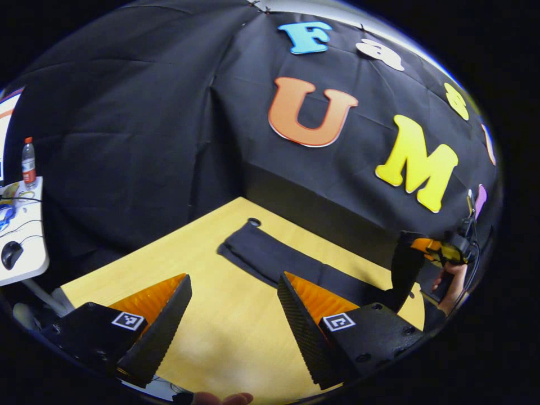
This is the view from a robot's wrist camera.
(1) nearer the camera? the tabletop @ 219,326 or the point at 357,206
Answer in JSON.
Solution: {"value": "tabletop @ 219,326"}
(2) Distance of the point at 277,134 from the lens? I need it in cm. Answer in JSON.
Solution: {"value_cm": 62}
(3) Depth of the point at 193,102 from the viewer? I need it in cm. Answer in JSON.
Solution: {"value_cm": 58}
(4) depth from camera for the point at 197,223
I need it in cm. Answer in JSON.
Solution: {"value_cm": 52}
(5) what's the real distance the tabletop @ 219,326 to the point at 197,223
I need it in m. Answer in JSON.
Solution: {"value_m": 0.35}
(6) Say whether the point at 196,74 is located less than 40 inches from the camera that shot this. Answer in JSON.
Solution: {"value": true}
